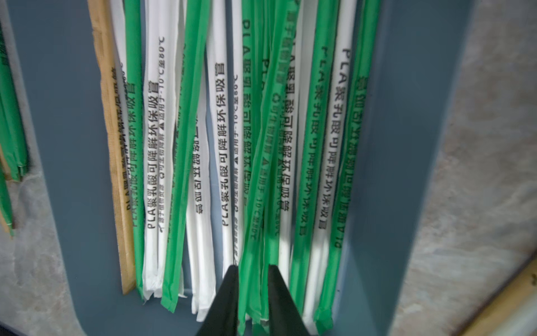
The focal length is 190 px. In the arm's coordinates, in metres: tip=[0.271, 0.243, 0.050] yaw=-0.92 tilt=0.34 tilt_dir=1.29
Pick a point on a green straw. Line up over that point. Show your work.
Green straw: pixel (353, 132)
Where the gripper would land: (269, 247)
Offset right in the image: about 0.043 m
Offset up in the image: about 0.066 m
Image right, in the arm's axes = (cos(yaw), sin(yaw)) = (cos(-0.92), sin(-0.92)) = (0.606, -0.796)
Image up, in the arm's axes = (-sin(yaw), cos(yaw)) = (0.796, 0.606)
Move = offset right * image right + offset up * image up = 0.043 * (0.606, -0.796) + 0.066 * (0.796, 0.606) = (0.079, 0.006) m
Goal = tip + move = (0.271, 0.243) + (0.079, 0.006) = (0.350, 0.249) m
Distance to move = sqrt(0.079^2 + 0.006^2) = 0.079 m
Lined up already (within 0.02 m)? 0.079 >= 0.02, so no
